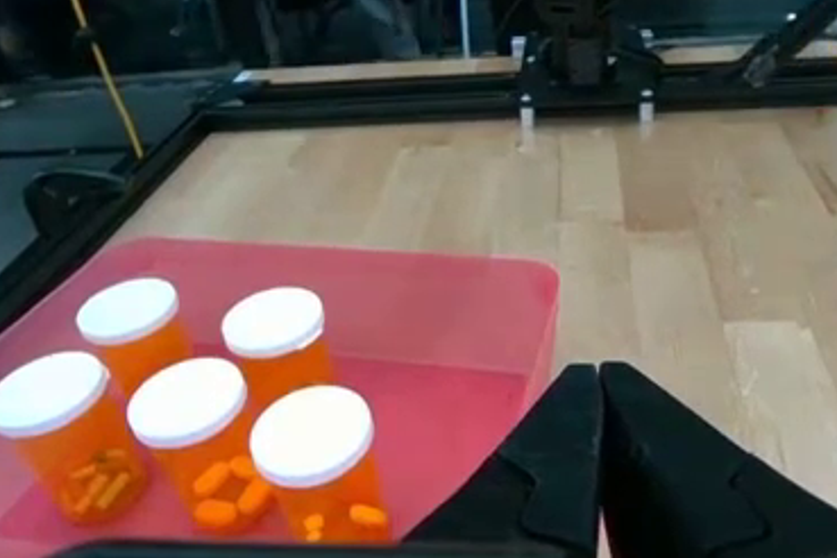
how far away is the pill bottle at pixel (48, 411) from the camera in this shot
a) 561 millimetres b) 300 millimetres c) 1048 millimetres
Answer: b
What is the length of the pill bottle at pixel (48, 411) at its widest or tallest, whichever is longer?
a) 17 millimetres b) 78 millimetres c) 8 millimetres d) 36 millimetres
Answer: b
